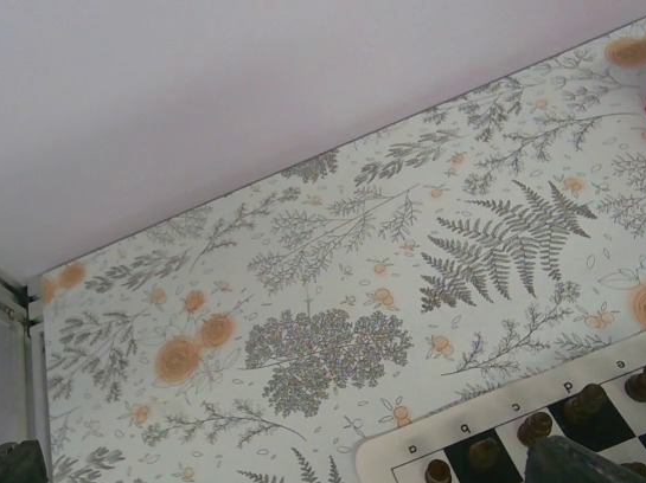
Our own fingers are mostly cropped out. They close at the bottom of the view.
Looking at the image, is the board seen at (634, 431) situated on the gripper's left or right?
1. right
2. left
1

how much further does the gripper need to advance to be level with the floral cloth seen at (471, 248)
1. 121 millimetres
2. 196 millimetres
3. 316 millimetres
3

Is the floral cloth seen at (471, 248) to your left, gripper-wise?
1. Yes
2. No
2

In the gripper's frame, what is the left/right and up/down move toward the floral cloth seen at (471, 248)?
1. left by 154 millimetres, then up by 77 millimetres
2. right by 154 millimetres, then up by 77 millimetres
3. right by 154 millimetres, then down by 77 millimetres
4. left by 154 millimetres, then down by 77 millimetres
3

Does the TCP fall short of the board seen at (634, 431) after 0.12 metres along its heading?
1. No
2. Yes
2

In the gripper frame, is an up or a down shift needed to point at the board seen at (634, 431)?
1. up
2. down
2

